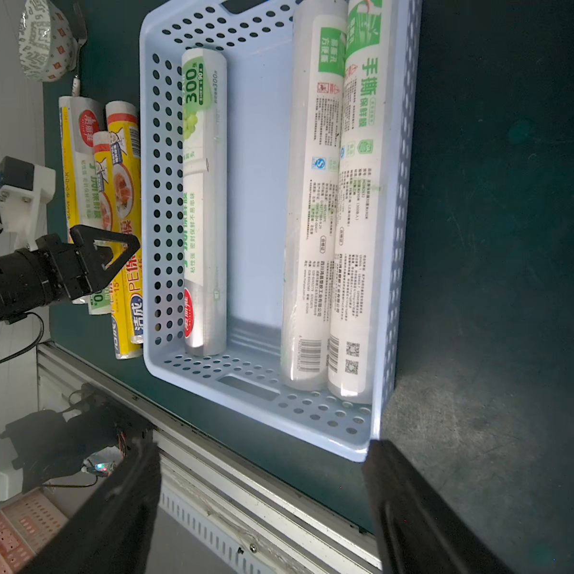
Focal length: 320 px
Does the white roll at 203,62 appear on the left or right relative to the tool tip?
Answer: From what I can see, left.
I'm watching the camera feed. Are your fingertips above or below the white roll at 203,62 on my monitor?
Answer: In the image, the fingertips are below the white roll at 203,62.
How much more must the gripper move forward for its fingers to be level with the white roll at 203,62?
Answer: Something like 0.322 meters.
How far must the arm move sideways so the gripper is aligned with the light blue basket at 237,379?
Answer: It's 0.022 meters left.
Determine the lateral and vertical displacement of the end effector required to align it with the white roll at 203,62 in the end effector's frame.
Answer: Move the gripper 0.060 meters left and 0.126 meters up.
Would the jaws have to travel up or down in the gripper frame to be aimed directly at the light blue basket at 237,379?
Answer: It's down in the gripper's frame.
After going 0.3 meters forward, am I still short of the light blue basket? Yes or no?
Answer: No
